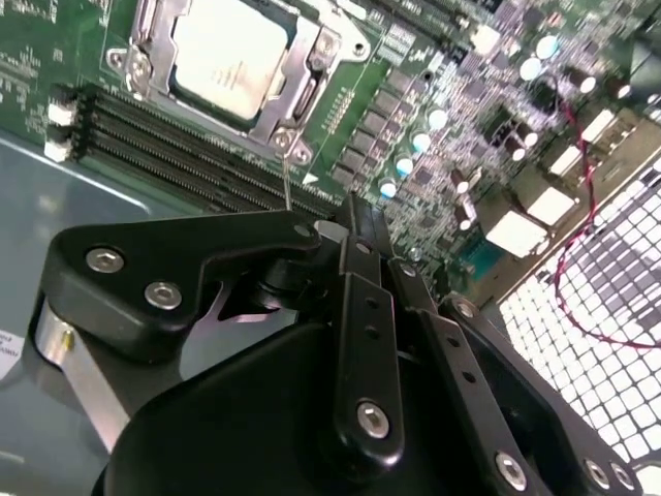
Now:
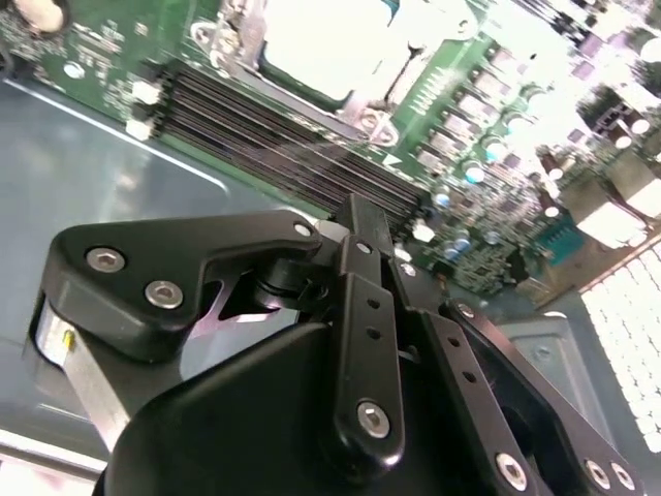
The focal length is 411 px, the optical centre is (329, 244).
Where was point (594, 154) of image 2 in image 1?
[499, 168]
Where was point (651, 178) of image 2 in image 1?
[546, 186]
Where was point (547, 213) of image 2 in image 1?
[462, 226]
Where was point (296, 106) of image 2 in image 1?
[212, 127]
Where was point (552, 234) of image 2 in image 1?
[471, 248]
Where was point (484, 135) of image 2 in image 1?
[394, 152]
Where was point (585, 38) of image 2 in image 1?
[463, 57]
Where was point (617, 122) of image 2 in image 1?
[512, 136]
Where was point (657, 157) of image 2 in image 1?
[552, 168]
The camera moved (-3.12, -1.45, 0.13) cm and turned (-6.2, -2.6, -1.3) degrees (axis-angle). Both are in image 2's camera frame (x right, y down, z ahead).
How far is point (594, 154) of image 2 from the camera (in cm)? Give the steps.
Match in image 1: (499, 168)
Lens distortion: small
Without the rotation = (499, 168) rotated by (6.2, 2.6, 1.3) degrees = (528, 123)
Parallax in x = 528 - 594 = -66 px
Pixels from centre = 528 - 329 = 199 px
Depth = (focal length * move right - pixels from centre * move ahead) / parallax = (411 * (-3.12) - 199 * 0.13) / (-66) = (-1282.32 - 25.87) / (-66) = -1308.19 / (-66) = 19.8 cm
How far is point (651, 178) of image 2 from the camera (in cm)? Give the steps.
Match in image 1: (546, 186)
Lens distortion: small
Without the rotation = (546, 186) rotated by (6.2, 2.6, 1.3) degrees = (577, 143)
Parallax in x = 577 - 651 = -74 px
Pixels from centre = 577 - 329 = 248 px
Depth = (focal length * move right - pixels from centre * move ahead) / parallax = (411 * (-3.12) - 248 * 0.13) / (-74) = (-1282.32 - 32.24) / (-74) = -1314.56 / (-74) = 17.8 cm
